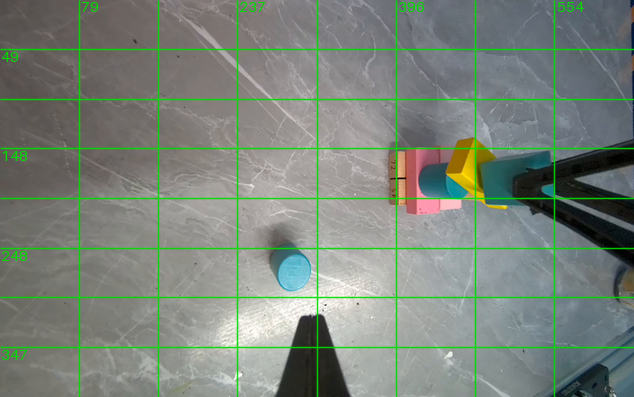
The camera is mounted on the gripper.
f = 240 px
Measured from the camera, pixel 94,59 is 15.9 centimeters away.
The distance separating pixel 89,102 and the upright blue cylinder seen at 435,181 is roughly 27.1 centimeters.
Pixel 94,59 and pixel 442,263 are 36.5 centimeters apart.
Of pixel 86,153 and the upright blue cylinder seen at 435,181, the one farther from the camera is the upright blue cylinder seen at 435,181.
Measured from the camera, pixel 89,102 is 15.9 centimeters away.
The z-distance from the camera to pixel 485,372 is 32.0 centimeters.
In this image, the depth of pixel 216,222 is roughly 19.3 centimeters.
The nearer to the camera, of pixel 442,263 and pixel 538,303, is pixel 442,263.
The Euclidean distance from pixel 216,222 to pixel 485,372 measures 38.3 centimeters.
